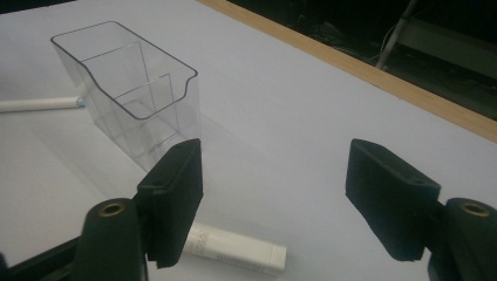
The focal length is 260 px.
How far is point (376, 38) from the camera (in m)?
1.815
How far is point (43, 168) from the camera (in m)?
0.248
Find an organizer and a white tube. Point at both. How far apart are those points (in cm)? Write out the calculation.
Organizer: pixel (109, 73), depth: about 23.7 cm
White tube: pixel (225, 246), depth: about 19.4 cm
Difference in the image plane: about 18.3 cm
Depth difference = 23.7 - 19.4 = 4.3 cm
Straight-line distance = sqrt(difference in the image plane^2 + depth difference^2) = sqrt(18.3^2 + 4.3^2) = 18.8 cm
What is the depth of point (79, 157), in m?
0.261
